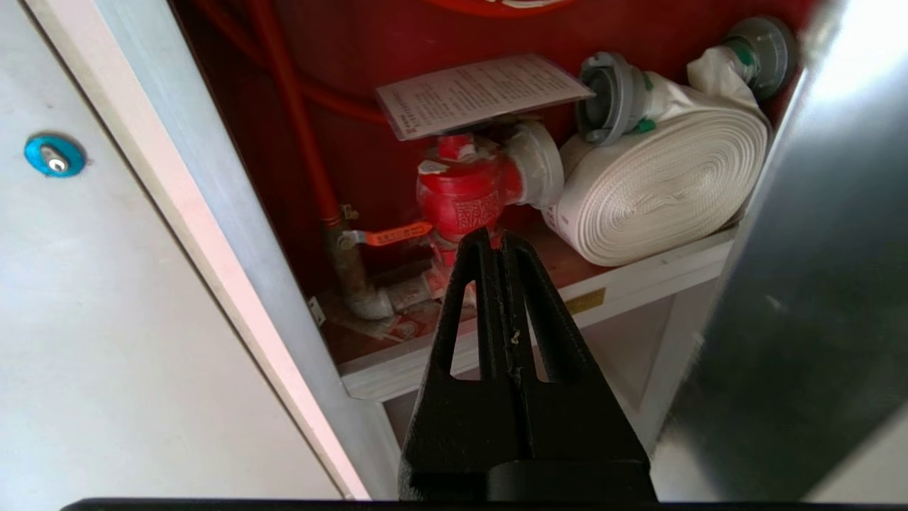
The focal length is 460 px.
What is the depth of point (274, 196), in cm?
55.5
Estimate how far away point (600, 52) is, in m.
0.54
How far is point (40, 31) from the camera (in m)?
0.44
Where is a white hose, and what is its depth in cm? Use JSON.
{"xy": [657, 187], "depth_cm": 60.7}
